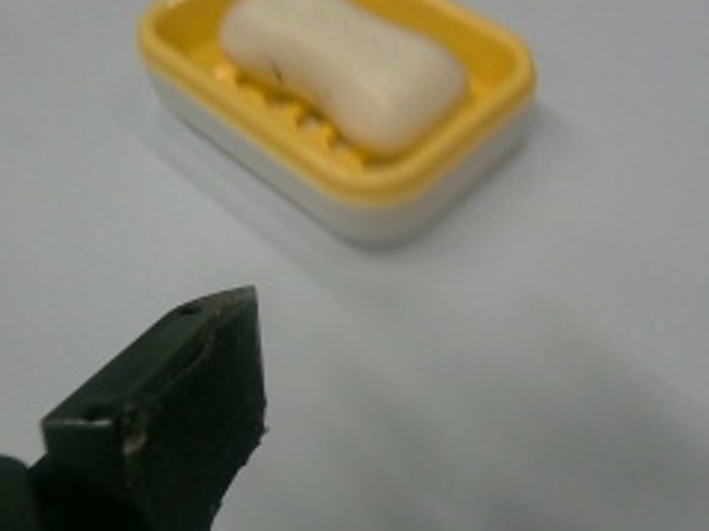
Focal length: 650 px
Q1. how wide the soap bar at <304, 40> is? Reply in plain English.
A1. In reality, the soap bar at <304, 40> is 3.9 centimeters wide.

Q2. Guess how far the soap bar at <304, 40> is from the lens. Reply in plain English.
A2. The soap bar at <304, 40> is at a depth of 21.8 centimeters.

Q3. how far between the soap bar at <304, 40> and the yellow rectangular plastic dish at <375, 197>
Reply in plain English.
A3. The vector from the soap bar at <304, 40> to the yellow rectangular plastic dish at <375, 197> has a length of 6.8 centimeters.

